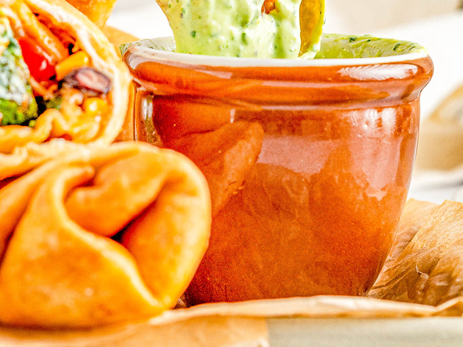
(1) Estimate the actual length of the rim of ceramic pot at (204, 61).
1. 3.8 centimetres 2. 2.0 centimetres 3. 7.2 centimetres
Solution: 3. 7.2 centimetres
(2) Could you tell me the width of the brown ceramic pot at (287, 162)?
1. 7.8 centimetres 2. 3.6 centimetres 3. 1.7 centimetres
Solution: 1. 7.8 centimetres
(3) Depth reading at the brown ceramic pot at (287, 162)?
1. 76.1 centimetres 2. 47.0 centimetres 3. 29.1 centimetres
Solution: 3. 29.1 centimetres
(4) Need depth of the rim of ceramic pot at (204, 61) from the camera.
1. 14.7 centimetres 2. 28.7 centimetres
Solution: 2. 28.7 centimetres
